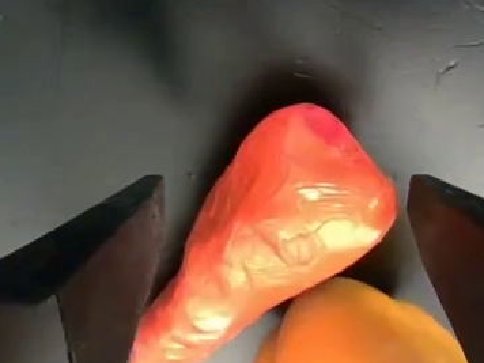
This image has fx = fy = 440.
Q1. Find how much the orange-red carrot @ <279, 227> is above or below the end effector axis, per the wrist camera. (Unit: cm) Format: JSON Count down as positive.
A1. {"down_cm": 0.3}

